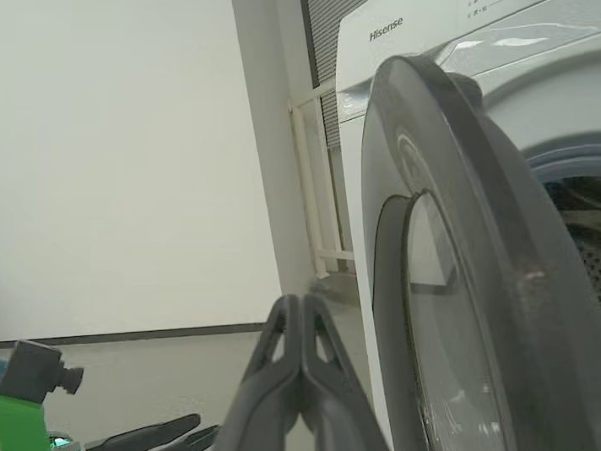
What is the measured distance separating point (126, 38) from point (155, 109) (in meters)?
0.294

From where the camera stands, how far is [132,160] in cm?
169.7

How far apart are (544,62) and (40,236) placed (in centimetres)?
206.2

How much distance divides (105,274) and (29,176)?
0.564 meters

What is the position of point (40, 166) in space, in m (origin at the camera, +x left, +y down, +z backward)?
(1.162, -0.263, -1.785)

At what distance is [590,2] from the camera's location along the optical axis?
10.88 inches

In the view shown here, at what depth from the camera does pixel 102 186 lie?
1.745m

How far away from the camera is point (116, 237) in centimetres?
176.1

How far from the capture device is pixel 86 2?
1.606m

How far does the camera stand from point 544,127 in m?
0.320

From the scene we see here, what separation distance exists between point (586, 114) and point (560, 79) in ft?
0.101

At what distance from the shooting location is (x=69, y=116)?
1.718 m

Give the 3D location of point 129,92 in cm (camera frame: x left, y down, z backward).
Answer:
(69.3, -54.1, -165.0)

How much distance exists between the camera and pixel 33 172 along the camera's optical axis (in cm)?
179.3

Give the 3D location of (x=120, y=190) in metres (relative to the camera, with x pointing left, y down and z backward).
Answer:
(0.770, -0.150, -1.731)

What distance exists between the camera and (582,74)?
0.285 metres
